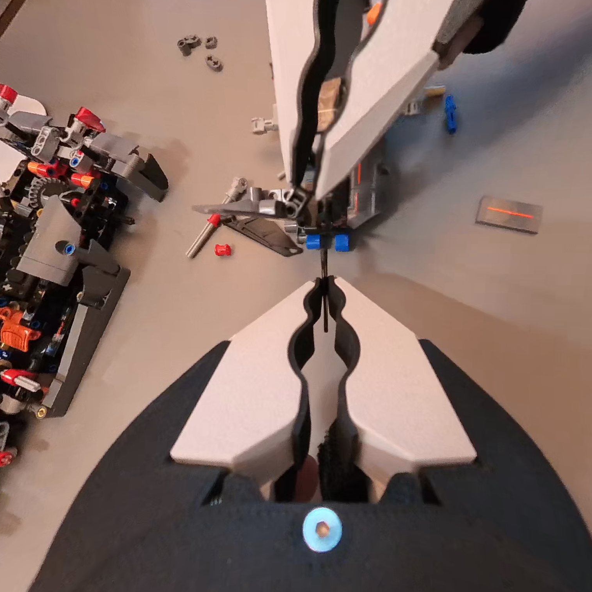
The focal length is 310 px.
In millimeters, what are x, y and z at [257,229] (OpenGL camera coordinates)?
(-23, 42, -206)

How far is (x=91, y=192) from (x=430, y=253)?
21.8cm

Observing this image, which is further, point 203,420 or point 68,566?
point 203,420

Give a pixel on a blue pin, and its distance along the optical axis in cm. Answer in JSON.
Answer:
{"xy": [451, 113], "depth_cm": 18.8}

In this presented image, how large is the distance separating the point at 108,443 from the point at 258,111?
24.0cm

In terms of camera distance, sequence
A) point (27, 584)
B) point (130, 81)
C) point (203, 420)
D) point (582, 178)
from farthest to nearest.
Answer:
1. point (130, 81)
2. point (27, 584)
3. point (582, 178)
4. point (203, 420)

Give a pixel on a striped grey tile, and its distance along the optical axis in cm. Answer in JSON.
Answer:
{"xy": [510, 216], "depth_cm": 16.5}

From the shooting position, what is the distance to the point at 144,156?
251mm

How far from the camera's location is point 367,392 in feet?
0.246

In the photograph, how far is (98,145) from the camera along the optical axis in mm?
219

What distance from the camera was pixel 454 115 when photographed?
0.187m

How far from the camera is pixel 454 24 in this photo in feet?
0.301

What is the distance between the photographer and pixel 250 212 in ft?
0.473

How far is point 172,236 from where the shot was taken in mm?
225

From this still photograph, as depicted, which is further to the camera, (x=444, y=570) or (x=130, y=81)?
(x=130, y=81)

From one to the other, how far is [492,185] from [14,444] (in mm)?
334

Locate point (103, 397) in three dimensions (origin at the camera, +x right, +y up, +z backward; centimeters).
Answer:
(-11.9, -6.5, -20.5)

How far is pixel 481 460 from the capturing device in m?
0.058

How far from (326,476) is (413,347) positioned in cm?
10.4
